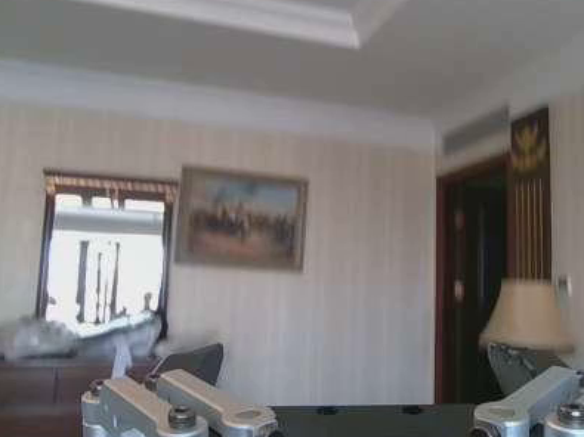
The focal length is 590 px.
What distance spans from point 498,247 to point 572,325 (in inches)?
46.85

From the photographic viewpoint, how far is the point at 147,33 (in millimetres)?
3004

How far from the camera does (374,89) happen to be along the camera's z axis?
11.990ft

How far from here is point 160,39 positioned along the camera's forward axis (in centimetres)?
305.6

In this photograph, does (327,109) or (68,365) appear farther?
(327,109)

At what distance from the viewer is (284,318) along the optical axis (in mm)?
3764

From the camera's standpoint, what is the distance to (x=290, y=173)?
3.891 m

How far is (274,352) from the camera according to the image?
3.720m

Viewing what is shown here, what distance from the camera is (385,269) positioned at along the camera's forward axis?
3990 mm

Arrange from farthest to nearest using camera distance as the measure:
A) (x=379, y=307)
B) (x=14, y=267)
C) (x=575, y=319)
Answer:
1. (x=379, y=307)
2. (x=14, y=267)
3. (x=575, y=319)

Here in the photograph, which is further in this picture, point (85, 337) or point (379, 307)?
point (379, 307)

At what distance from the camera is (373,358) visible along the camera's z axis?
3.894m

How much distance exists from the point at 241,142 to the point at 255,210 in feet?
1.493

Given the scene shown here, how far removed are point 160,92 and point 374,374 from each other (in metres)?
2.310

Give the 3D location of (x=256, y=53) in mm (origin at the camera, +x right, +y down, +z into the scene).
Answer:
(-189, -896, 3187)

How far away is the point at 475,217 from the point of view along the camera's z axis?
401.3 centimetres

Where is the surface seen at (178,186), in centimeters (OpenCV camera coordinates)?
(-70.1, -19.6, 366.7)

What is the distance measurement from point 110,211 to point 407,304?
2.039 metres

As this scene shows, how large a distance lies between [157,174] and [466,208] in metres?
2.095

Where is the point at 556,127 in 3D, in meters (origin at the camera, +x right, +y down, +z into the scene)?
(1.384, -0.475, 2.963)

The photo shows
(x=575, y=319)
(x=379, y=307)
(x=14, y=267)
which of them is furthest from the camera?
(x=379, y=307)

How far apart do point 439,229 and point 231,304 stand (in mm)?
1542

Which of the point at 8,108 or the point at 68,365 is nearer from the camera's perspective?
the point at 68,365
